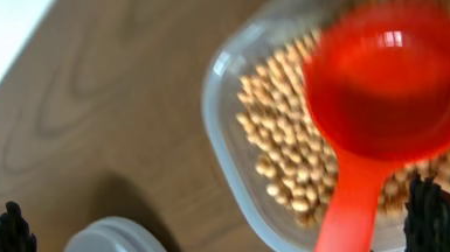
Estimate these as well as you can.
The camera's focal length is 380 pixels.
Looking down the gripper's axis, the fingertips are behind the orange scoop by 6.8 cm.
In its own frame, the gripper should go toward the orange scoop by 7.7 cm to the right and 0.9 cm up.
